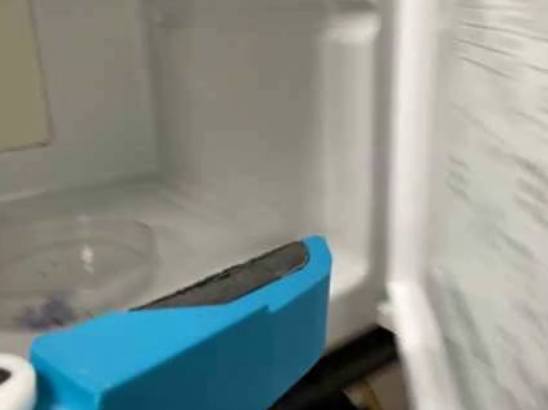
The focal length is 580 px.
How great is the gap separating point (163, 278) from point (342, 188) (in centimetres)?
11.1

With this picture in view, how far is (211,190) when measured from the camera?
41.7cm

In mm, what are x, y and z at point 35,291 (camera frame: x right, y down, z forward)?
(-125, 45, 320)

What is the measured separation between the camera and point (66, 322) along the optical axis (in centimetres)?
28.7

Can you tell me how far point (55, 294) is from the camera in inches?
12.44

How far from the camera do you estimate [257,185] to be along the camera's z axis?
0.373m

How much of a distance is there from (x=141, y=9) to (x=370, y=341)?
29.3cm

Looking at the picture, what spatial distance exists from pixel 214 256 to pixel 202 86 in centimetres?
12.4

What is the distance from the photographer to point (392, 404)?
328mm

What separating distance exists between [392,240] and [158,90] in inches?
9.51

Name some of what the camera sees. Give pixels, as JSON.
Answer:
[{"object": "clear petri dish", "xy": [60, 272]}]

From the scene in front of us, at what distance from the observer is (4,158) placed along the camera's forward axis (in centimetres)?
43.2

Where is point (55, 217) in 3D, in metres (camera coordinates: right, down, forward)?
(-0.147, 0.008, 0.409)

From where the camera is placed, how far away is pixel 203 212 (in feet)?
1.350

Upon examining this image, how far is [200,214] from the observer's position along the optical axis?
40.7 cm
